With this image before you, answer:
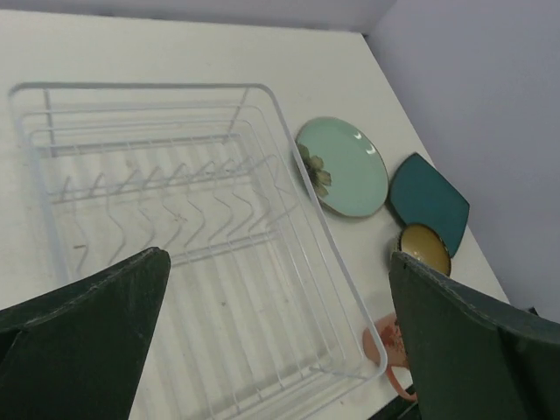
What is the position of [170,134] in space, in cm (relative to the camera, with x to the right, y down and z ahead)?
(-15.9, -11.0, 55.4)

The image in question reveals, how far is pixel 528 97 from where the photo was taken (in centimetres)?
69.4

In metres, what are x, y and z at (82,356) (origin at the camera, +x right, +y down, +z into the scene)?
(-0.047, 0.035, 0.090)

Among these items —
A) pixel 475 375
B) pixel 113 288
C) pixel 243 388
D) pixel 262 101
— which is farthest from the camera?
pixel 262 101

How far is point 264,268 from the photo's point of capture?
53.8 cm

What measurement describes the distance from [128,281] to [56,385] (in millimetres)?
38

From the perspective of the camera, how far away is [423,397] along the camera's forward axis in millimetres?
107

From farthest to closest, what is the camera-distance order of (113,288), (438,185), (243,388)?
(438,185), (243,388), (113,288)

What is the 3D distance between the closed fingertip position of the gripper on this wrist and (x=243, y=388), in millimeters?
372

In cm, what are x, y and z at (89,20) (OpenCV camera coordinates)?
(-28.3, -28.2, 56.8)

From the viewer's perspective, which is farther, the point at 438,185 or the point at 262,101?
the point at 438,185

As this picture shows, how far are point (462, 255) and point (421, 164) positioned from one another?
7.89 inches

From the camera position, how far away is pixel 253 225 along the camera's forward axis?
0.557 meters

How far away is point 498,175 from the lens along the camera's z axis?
0.769 metres

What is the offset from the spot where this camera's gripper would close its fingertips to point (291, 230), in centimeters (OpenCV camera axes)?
(2.0, 1.3, 43.6)

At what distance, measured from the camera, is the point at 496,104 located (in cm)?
74.3

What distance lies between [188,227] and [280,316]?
17.4 centimetres

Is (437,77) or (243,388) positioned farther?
(437,77)

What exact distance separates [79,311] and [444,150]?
887 mm

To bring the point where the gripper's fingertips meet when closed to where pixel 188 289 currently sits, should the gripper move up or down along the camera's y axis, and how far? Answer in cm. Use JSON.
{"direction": "down", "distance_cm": 8.1}

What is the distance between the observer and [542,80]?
2.195ft

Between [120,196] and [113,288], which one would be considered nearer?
[113,288]

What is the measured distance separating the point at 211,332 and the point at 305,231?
214 mm

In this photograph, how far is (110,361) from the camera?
104 millimetres

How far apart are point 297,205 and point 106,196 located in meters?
0.275

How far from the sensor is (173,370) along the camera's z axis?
1.422 ft

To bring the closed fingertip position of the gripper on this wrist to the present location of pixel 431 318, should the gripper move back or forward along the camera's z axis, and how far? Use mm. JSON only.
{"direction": "back", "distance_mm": 48}
